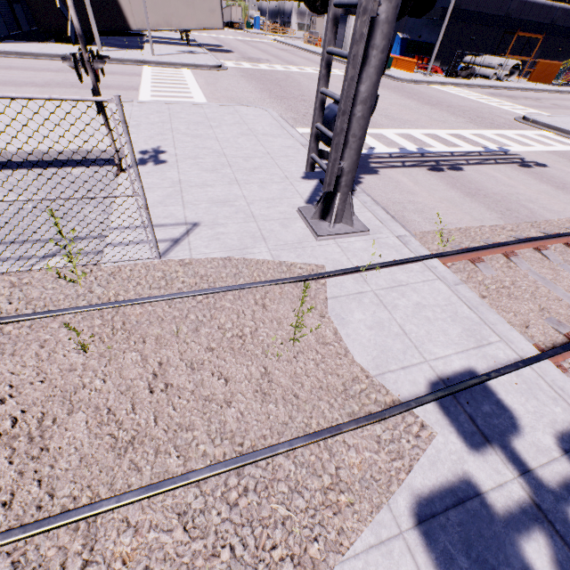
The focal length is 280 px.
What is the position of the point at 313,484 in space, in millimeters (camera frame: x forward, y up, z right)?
(2348, -1647, 231)

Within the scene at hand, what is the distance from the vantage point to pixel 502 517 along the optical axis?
237 centimetres

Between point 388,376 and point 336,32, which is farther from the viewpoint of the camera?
point 336,32

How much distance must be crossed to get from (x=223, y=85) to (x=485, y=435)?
64.2 ft

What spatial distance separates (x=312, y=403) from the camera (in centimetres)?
288

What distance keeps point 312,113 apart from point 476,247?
36.5ft

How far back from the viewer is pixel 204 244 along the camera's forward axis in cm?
472

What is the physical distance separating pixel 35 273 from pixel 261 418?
369 centimetres

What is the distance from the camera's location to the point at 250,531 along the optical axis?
6.91 ft

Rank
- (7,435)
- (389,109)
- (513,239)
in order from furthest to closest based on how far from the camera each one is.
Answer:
(389,109)
(513,239)
(7,435)

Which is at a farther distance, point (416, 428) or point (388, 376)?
point (388, 376)

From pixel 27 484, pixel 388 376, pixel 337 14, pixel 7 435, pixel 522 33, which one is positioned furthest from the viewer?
pixel 522 33

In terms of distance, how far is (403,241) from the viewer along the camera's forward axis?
5.32 m

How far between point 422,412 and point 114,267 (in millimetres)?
4349

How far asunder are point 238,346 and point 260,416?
0.83 meters

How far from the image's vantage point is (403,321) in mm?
3885

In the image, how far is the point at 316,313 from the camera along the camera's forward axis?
3.82 m

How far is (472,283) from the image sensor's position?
4.82 metres

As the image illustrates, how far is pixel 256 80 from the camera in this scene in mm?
18578

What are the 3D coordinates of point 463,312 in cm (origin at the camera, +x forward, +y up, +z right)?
(412, -39, 258)

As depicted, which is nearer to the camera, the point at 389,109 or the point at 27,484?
the point at 27,484

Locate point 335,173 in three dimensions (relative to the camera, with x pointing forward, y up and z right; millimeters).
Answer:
(4445, 1743, 785)

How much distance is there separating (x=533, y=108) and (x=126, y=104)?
27.3 metres
